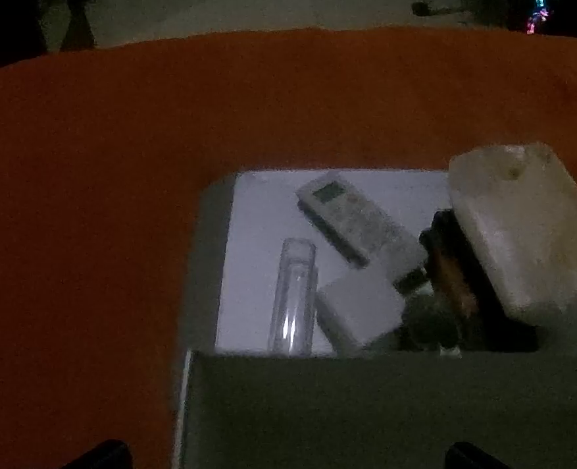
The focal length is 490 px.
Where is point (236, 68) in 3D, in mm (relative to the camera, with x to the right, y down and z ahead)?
(-71, -235, 667)

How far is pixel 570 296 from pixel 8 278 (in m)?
0.508

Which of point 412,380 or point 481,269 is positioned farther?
point 481,269

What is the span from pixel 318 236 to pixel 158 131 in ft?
0.861

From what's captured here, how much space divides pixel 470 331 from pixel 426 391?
9.1 cm

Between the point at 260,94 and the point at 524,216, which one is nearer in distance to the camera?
the point at 524,216

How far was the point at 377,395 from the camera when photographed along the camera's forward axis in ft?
0.927

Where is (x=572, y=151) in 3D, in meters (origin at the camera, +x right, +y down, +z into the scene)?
(0.351, -0.119, 0.547)

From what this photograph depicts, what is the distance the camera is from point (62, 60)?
0.736 metres

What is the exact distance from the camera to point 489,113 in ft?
1.931

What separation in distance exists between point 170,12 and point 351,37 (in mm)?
1828

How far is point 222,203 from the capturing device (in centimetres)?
48.9

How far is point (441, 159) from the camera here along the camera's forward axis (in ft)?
1.745

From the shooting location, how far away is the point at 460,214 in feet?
1.203

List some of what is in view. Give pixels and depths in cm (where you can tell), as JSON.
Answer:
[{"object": "clear plastic tube", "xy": [294, 295]}, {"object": "white boxy adapter-like block", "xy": [356, 311], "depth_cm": 35.7}, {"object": "small screen", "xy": [353, 216], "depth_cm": 43.2}, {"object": "open white cardboard box", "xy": [425, 455], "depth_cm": 32.6}]

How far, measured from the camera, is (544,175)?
0.363 m

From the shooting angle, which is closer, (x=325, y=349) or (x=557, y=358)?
(x=557, y=358)

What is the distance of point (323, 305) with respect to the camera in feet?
1.222
